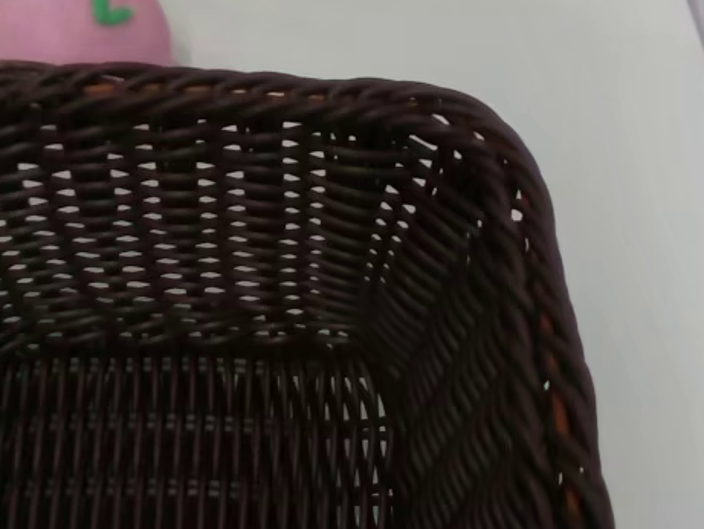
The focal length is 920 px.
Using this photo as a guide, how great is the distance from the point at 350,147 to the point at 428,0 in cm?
23.2

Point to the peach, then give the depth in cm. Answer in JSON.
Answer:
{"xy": [77, 6], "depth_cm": 35.0}

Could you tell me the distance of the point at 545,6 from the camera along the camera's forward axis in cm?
49.9

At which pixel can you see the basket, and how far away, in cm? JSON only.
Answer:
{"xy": [203, 378], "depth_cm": 34.4}

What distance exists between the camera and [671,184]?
44.4cm

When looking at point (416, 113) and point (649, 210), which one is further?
point (649, 210)

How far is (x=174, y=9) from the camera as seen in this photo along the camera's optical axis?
0.44 m

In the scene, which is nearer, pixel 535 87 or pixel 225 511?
pixel 225 511

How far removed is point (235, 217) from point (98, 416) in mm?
93

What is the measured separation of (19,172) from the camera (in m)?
0.27

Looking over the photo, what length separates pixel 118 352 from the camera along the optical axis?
1.125 feet

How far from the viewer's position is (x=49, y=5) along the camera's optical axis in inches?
13.73

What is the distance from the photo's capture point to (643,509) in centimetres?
35.6

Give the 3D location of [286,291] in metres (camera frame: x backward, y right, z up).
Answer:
(-0.332, -0.024, -0.010)

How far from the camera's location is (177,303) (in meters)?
0.33

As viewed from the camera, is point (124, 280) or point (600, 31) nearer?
point (124, 280)

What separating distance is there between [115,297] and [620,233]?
0.23 metres

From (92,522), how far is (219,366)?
72 mm

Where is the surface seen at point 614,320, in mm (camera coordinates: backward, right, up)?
(-399, 112, -24)
